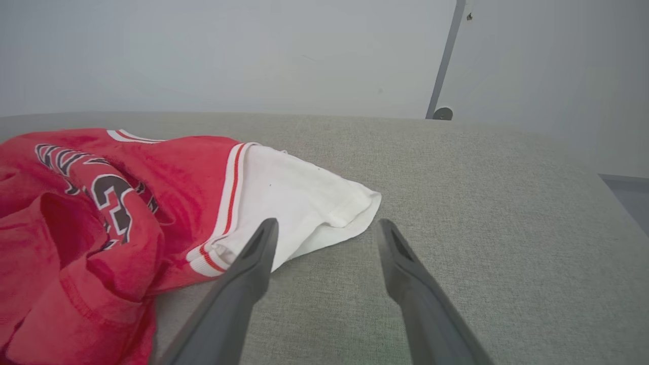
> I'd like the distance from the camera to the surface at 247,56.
499 mm
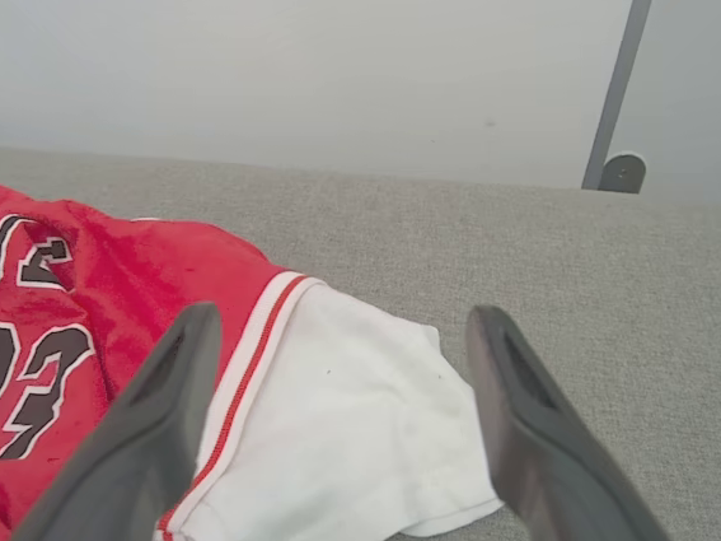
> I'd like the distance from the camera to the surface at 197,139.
651 mm
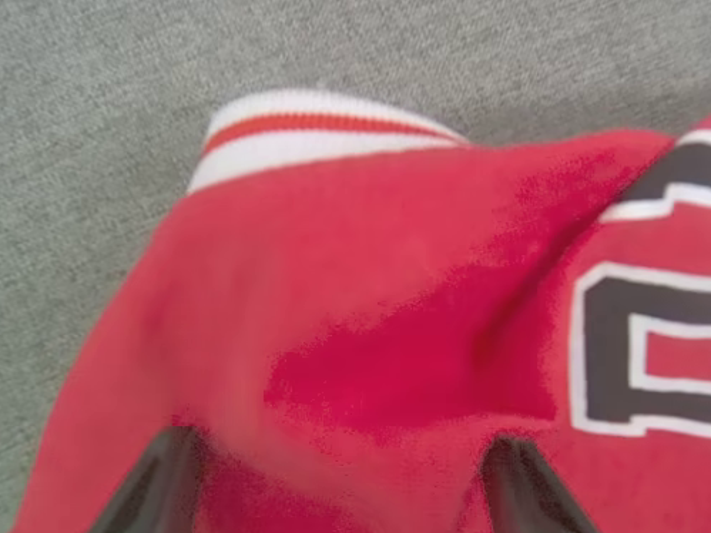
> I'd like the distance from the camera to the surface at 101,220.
145 mm
